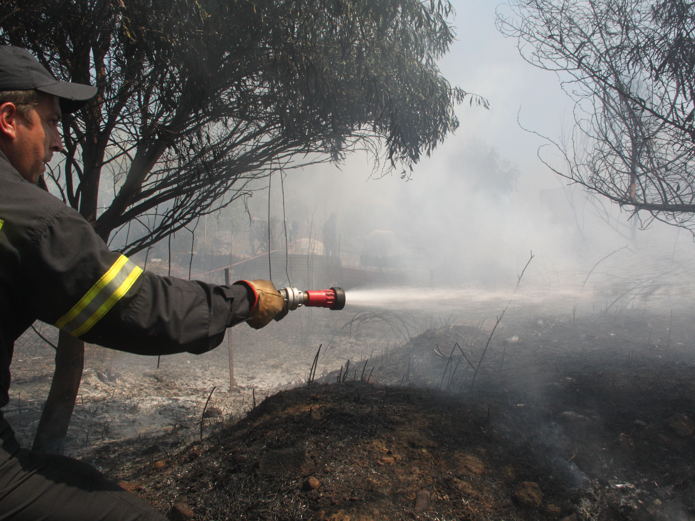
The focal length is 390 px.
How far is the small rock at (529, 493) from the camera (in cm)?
186.5
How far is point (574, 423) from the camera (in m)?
2.664
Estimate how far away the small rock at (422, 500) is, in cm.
177.7
